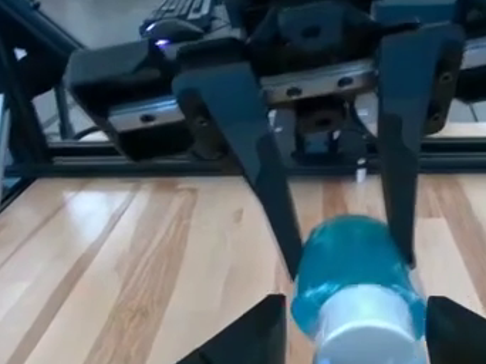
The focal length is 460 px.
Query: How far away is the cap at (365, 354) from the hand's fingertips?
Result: ~2.4 cm
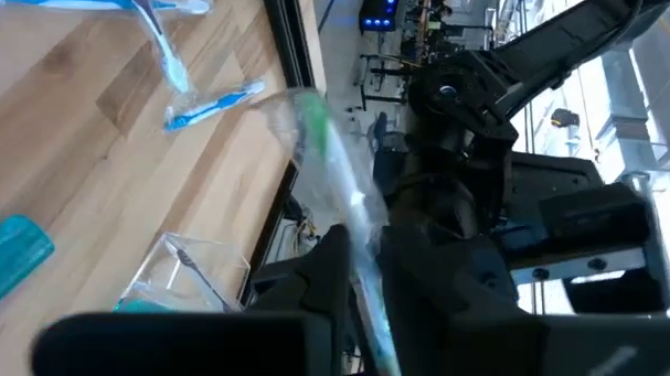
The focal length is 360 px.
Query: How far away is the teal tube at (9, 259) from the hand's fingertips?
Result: ~21.8 cm
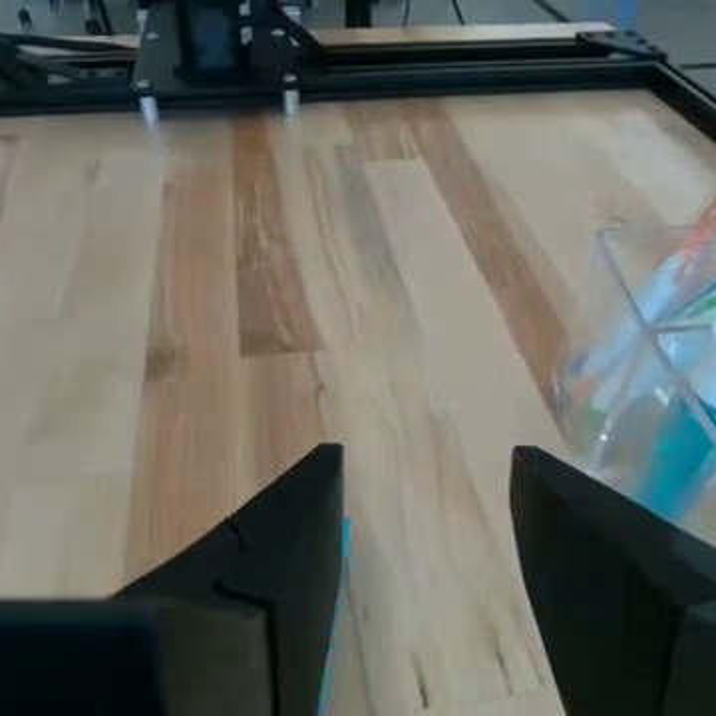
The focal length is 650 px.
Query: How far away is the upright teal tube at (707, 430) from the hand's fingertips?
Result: ~11.3 cm
